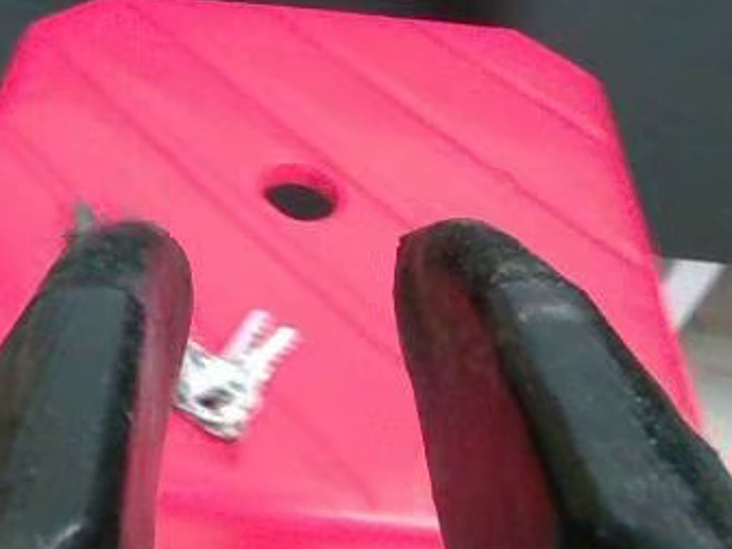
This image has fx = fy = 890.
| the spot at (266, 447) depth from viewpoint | 25.3 centimeters |
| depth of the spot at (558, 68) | 39.3 centimeters |
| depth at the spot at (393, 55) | 38.2 centimeters |
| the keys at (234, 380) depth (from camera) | 25.9 centimeters |
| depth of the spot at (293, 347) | 27.1 centimeters |
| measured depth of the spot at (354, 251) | 30.2 centimeters |
